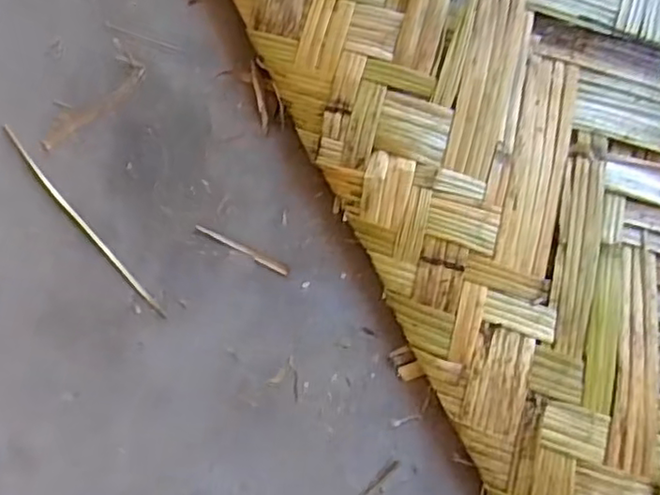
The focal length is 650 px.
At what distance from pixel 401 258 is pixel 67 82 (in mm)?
267

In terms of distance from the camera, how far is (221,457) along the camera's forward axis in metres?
0.41

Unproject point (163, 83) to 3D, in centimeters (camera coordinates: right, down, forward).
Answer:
(-11.7, -11.5, 45.4)

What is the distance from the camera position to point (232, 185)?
43.9 cm

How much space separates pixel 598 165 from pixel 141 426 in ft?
1.12

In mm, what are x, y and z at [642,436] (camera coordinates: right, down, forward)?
(186, 112, 387)

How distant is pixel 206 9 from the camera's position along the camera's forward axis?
18.28 inches

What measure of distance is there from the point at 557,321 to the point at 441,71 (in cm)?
17.3

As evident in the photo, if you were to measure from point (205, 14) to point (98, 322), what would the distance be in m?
0.23

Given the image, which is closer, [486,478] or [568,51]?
[486,478]

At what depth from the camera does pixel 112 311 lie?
16.79 inches

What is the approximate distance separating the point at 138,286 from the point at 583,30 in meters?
0.34

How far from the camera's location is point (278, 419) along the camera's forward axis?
415mm

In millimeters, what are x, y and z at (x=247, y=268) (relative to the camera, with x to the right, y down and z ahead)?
(-55, 14, 429)

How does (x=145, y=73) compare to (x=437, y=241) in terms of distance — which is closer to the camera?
(x=437, y=241)

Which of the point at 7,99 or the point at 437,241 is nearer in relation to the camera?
the point at 437,241

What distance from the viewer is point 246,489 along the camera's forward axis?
40.7cm

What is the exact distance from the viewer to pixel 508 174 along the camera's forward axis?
0.41 metres

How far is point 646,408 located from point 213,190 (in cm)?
30.5

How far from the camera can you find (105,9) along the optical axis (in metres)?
0.47

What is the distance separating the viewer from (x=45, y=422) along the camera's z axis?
16.37 inches
